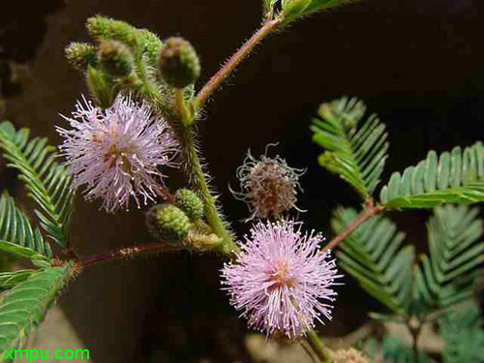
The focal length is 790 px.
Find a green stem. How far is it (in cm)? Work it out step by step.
Position in the image: (194, 170)
Opposite edges: (149, 85), (232, 252)
Size in pixels = sqrt((232 - 149)^2 + (252 - 85)^2) = 186 px
Real size: about 3.2 cm
Distance from the camera = focal length * real size / size in pixels = 790 * 3.2 / 186 = 13.6 cm
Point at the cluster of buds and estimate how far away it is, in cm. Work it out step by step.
Position in the image: (131, 59)
Opposite edges: (66, 55), (199, 65)
Size in pixels = sqrt((199 - 66)^2 + (65 - 55)^2) = 133 px
Real size: about 2.1 cm
Distance from the camera = focal length * real size / size in pixels = 790 * 2.1 / 133 = 12.5 cm
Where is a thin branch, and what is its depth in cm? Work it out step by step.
Position in the image: (131, 253)
Opposite edges: (79, 260), (185, 245)
Size in pixels = sqrt((185 - 79)^2 + (260 - 245)^2) = 107 px
Real size: about 1.8 cm
Distance from the camera = focal length * real size / size in pixels = 790 * 1.8 / 107 = 13.3 cm
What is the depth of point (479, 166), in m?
0.152
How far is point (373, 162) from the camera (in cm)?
16.8
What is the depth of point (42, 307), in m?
0.114
